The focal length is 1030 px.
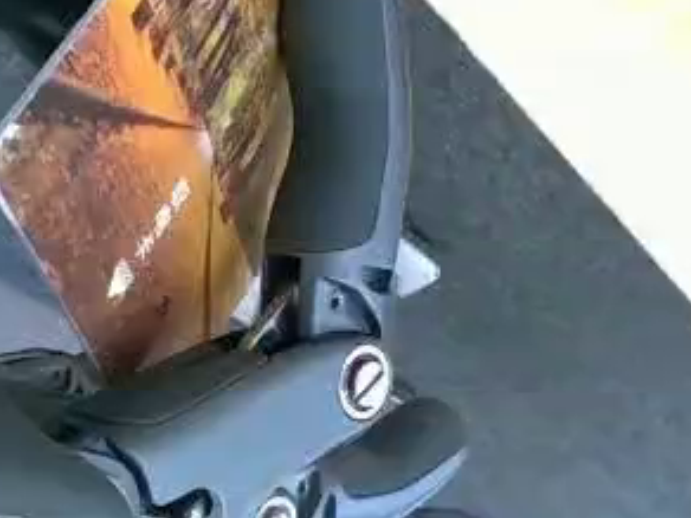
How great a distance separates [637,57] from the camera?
28.6 cm

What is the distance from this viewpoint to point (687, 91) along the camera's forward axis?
29.7 cm

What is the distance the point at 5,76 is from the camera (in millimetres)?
1247

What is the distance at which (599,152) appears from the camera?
316 millimetres

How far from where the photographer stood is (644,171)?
32.4cm

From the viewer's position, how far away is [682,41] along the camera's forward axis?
28.3 cm
